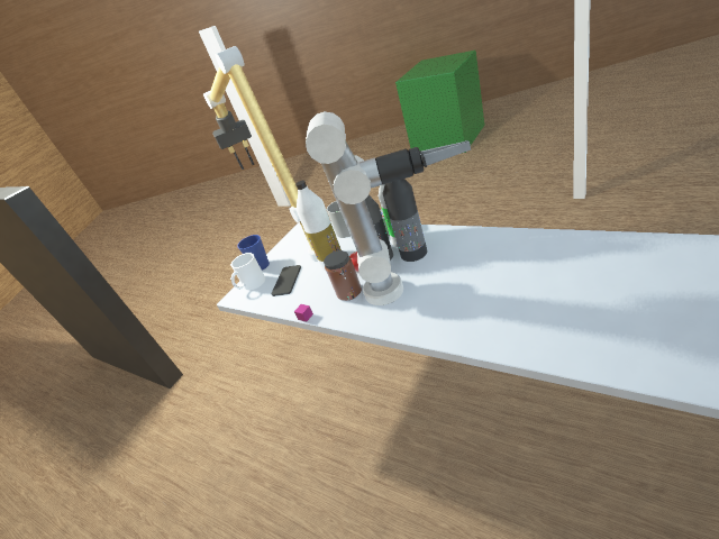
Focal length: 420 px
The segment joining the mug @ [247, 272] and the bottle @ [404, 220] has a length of 0.6 m.
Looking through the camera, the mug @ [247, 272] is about 1.4 m away.
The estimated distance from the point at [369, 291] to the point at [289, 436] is 0.9 m.
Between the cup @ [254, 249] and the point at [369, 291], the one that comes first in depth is the point at [369, 291].
